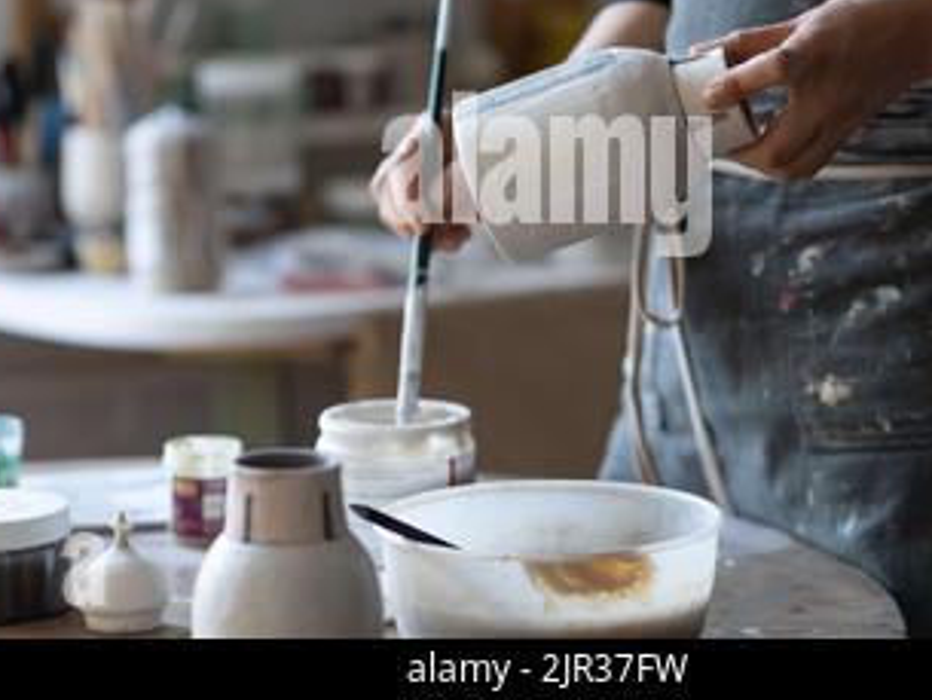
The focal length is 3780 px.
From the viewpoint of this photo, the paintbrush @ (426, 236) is 2.1 m away.
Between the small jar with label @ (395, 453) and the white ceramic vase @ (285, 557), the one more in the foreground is the white ceramic vase.
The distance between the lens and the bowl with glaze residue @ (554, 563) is 1.8 m.
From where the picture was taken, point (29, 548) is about 2.0 m away.
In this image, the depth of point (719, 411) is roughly 2.2 m.
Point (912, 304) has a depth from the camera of 2.1 m.
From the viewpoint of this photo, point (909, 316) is 2.1 m away.
